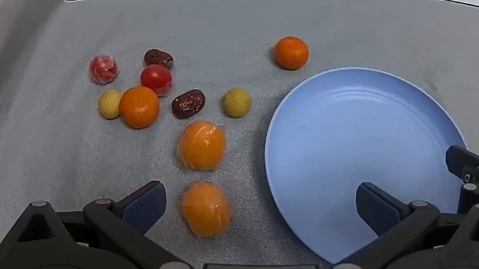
If a cover slid in from the right edge of the image, would the small round yellow fruit at (237, 101) be hidden before or after the round orange fruit at (138, 107)?
Answer: before
Scanning the image right to left, which of the plastic-wrapped red candy-like ball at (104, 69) or the small round yellow fruit at (237, 101) would the arm reach last?
Answer: the plastic-wrapped red candy-like ball
If the small orange citrus fruit at (202, 141) stays put and the plastic-wrapped red candy-like ball is nudged so they touch, which way is the plastic-wrapped red candy-like ball nudged, left or right, as the camera sees it?
Answer: right
